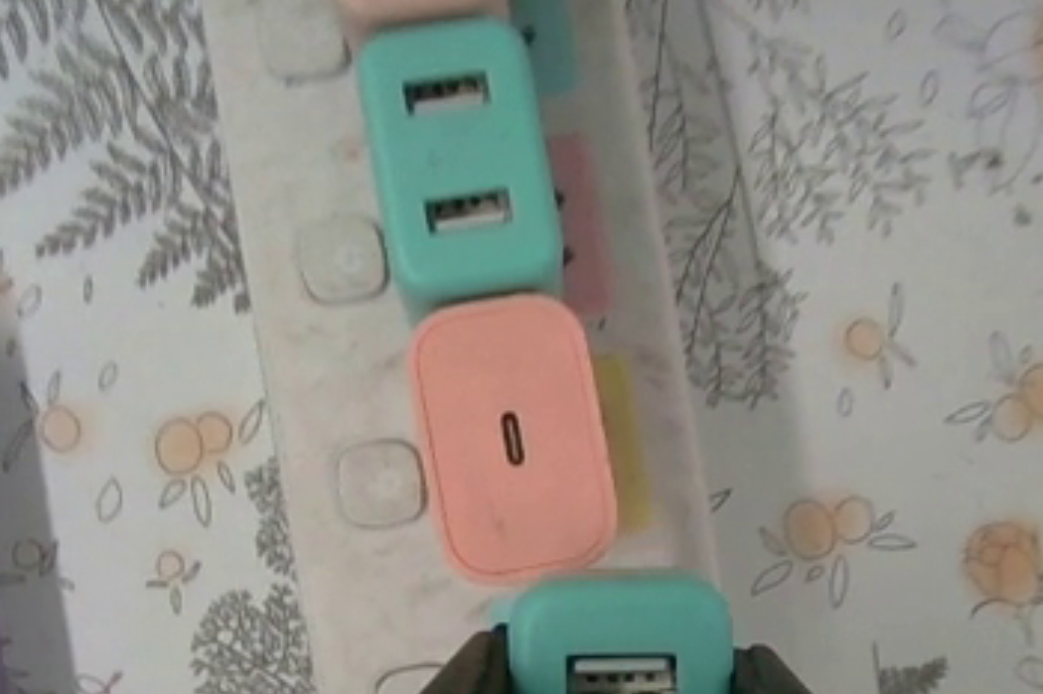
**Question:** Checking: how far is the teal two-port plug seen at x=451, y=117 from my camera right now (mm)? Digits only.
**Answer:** 171

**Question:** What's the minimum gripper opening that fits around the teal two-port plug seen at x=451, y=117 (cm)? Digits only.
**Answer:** 2.6

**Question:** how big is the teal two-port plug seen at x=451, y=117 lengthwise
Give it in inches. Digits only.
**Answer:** 1.6

